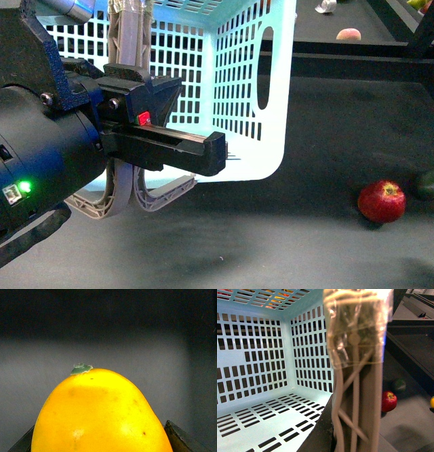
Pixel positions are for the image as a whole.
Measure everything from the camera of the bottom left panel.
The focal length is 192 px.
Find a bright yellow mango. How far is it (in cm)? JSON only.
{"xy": [102, 437], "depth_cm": 6.6}
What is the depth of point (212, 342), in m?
0.226
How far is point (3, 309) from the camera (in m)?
0.197
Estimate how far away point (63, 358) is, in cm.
20.3
